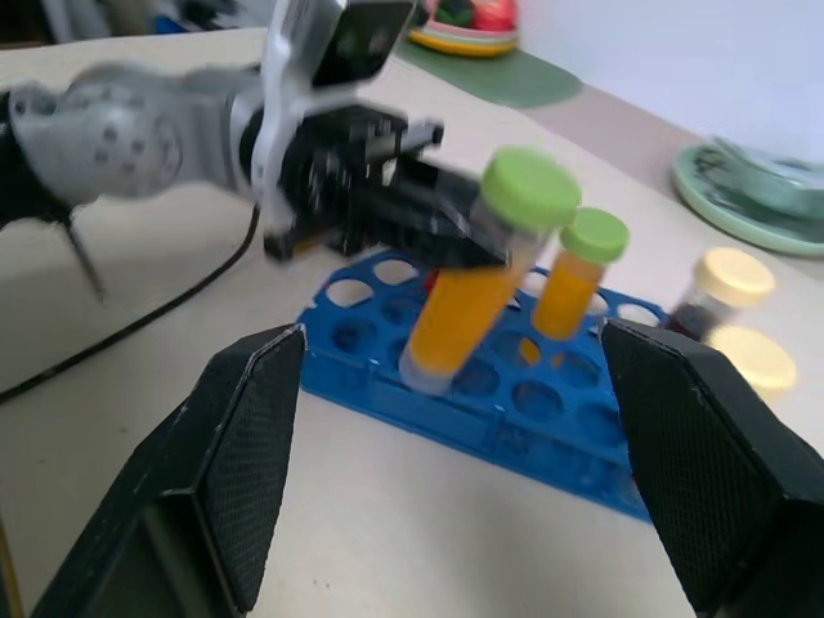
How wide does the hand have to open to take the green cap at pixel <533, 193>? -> About 3.6 centimeters
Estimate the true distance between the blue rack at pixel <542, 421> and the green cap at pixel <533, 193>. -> About 13.1 centimeters
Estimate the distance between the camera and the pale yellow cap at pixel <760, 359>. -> About 20.0 centimeters
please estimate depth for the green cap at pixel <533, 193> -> About 17.8 centimeters
